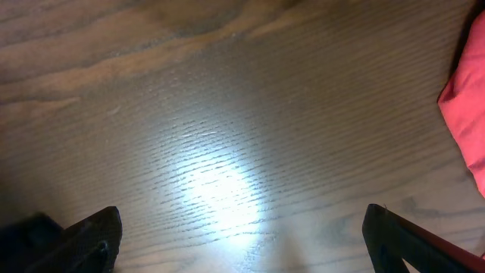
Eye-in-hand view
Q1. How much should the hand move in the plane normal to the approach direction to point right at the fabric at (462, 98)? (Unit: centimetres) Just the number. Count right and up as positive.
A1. (17.6, 1.8)

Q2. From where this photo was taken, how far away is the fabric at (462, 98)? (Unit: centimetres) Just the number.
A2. 19.3

